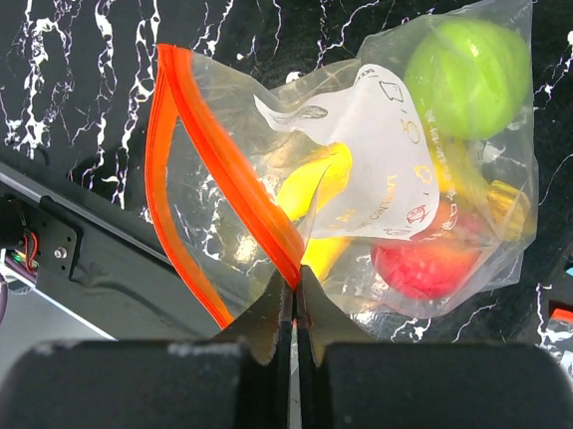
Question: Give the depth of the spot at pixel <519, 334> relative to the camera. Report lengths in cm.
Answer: 32.1 cm

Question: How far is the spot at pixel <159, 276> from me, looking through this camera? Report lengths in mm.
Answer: 438 mm

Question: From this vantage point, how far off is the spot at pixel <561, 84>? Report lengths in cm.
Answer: 28.0 cm

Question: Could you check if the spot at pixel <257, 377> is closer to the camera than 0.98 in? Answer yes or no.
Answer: no

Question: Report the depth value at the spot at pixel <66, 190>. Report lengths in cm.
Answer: 46.4 cm

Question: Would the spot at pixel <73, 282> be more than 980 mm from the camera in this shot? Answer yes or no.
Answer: no

